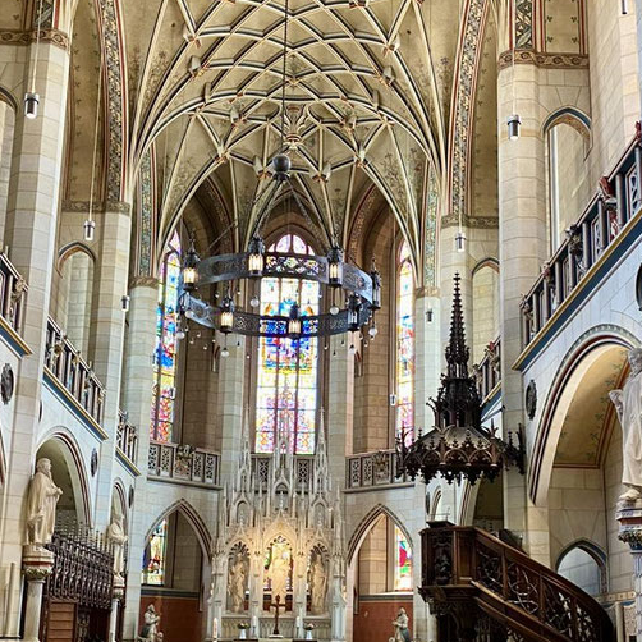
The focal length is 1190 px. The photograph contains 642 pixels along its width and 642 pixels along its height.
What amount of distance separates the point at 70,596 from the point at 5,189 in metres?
7.39

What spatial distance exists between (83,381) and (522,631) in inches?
436

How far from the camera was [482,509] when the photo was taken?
21779 mm

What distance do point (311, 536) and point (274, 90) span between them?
37.1 feet

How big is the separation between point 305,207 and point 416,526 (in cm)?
980

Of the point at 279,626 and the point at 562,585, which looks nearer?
the point at 562,585

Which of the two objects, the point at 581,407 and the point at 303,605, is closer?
the point at 581,407

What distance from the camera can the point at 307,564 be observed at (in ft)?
99.8

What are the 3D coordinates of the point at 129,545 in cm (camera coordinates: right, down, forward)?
(-463, 543, 2918)

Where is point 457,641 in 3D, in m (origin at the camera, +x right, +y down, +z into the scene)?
(1.98, 4.65, 17.45)

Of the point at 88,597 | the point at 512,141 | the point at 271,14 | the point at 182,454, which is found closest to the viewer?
the point at 512,141

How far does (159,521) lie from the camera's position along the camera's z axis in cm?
3062

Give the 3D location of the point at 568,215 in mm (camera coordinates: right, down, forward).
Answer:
(4214, -1796, 20052)

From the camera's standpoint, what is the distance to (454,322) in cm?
1923

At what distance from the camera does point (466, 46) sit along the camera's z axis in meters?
24.1

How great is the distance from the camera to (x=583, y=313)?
14276 mm

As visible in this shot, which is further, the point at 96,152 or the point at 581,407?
the point at 96,152

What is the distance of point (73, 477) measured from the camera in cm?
2281

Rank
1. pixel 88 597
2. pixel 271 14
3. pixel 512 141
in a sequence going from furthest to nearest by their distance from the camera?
pixel 271 14 → pixel 88 597 → pixel 512 141

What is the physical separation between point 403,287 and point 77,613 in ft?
49.4

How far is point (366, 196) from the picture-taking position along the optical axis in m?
33.8

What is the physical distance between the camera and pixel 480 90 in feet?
79.0

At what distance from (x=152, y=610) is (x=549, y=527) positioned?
13096 mm
